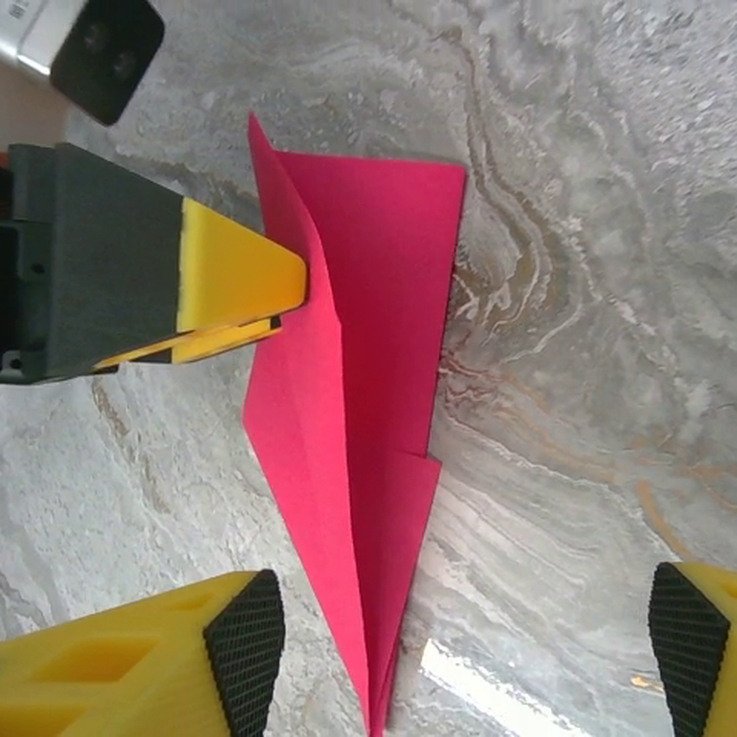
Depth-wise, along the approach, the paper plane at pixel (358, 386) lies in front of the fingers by 11.8 centimeters.
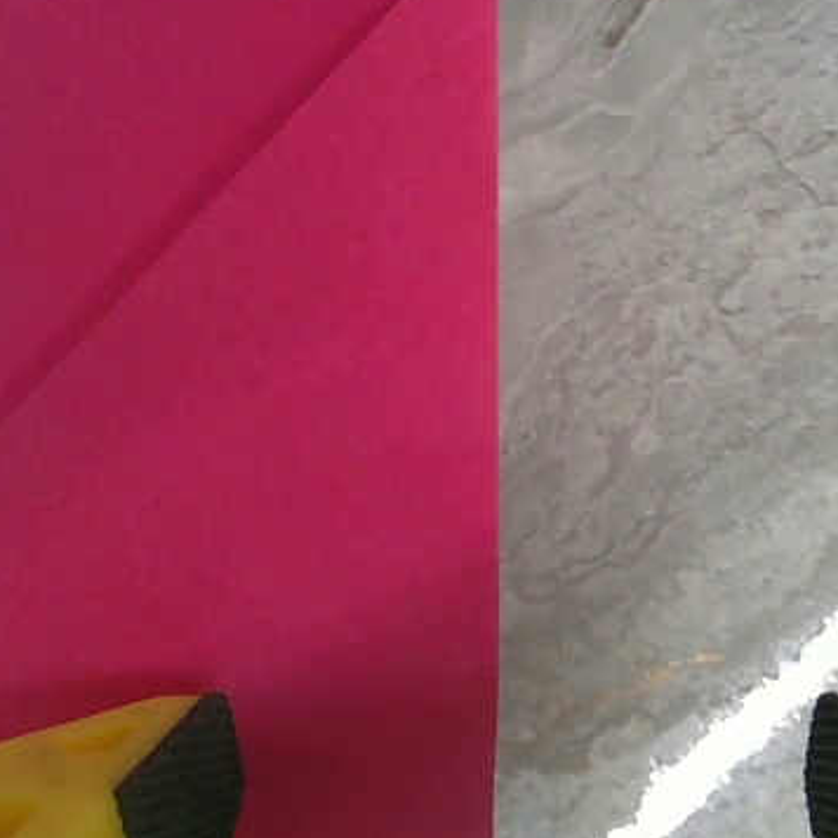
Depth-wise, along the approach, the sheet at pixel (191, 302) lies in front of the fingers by 2.0 centimeters.
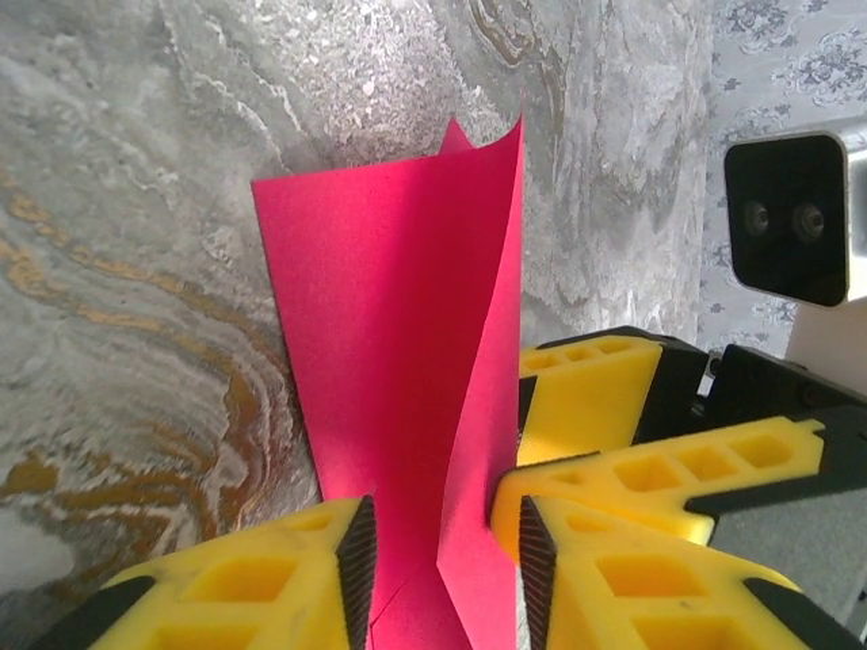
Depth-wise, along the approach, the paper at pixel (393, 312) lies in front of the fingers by 3.2 centimeters.
